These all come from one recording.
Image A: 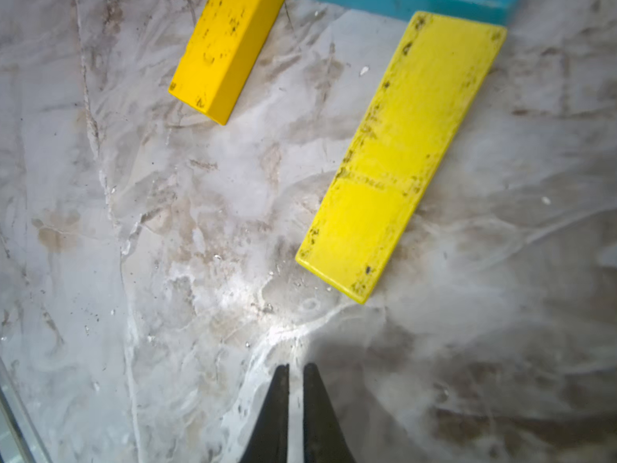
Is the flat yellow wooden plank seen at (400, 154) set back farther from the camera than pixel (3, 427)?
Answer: No
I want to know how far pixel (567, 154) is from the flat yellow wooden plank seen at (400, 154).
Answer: 4.9 cm
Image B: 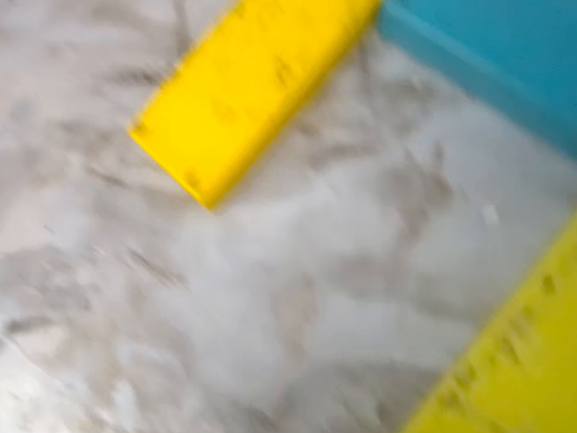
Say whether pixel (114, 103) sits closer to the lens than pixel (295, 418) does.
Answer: No
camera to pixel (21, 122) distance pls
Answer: 16.7 cm
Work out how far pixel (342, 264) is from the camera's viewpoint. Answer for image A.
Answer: 9.0 cm
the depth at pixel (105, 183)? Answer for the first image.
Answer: 15.9 cm
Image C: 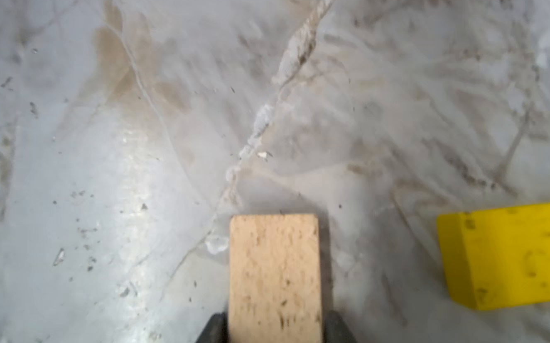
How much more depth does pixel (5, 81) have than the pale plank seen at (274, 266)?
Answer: 2.2 cm
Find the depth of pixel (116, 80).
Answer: 11.2 cm
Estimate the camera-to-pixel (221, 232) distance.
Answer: 10.4 cm
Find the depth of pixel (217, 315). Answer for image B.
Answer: 15.0 cm
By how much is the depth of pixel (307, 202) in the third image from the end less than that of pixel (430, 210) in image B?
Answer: 4.1 cm
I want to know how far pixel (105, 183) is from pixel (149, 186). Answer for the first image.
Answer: 4.0 cm
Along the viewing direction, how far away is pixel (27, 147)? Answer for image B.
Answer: 16.5 cm
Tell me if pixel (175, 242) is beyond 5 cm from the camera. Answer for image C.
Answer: Yes
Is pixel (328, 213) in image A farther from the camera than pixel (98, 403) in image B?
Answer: No
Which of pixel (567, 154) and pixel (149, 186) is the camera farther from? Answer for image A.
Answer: Pixel (149, 186)
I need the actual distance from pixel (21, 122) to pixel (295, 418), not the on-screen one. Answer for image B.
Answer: 11.8 cm
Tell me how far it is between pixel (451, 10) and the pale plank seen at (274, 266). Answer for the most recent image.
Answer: 12.8 cm
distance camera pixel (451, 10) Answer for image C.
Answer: 12.3 cm
